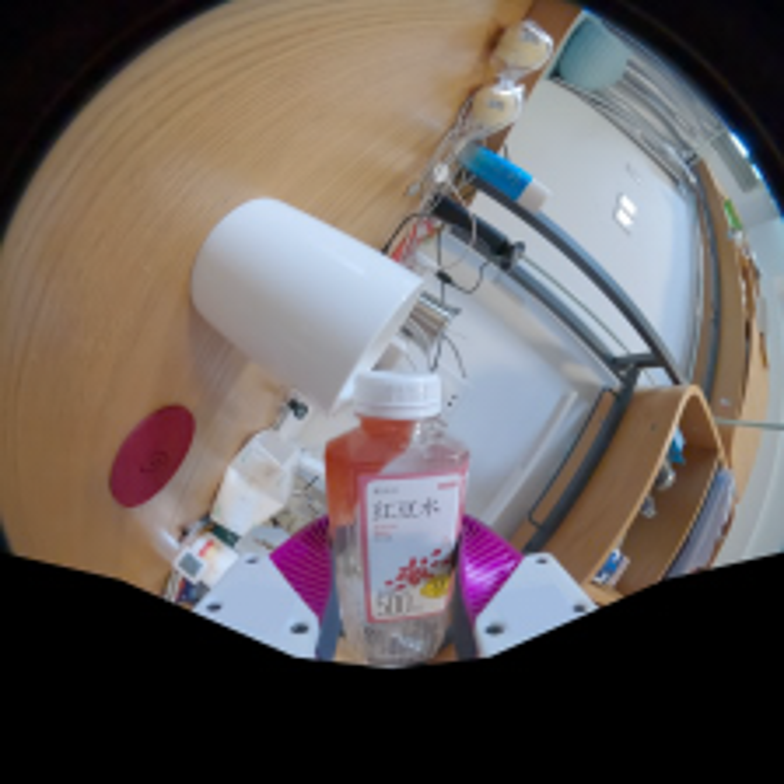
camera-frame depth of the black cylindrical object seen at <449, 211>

approx. 36.9 cm

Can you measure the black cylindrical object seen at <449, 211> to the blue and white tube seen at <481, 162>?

approx. 9.6 cm

